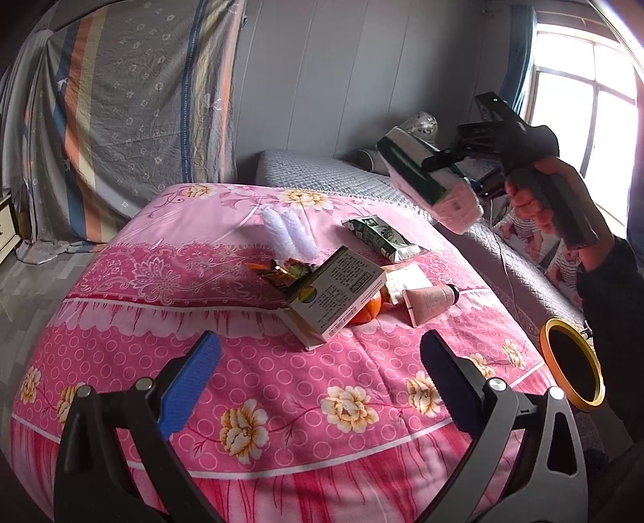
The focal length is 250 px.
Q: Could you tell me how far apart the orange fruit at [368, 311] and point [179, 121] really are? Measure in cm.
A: Around 135.8 cm.
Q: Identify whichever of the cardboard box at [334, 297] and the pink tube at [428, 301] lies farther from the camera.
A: The pink tube.
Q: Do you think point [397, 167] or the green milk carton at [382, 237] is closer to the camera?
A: Point [397, 167].
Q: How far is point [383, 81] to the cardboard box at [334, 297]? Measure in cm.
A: Around 210.6 cm.
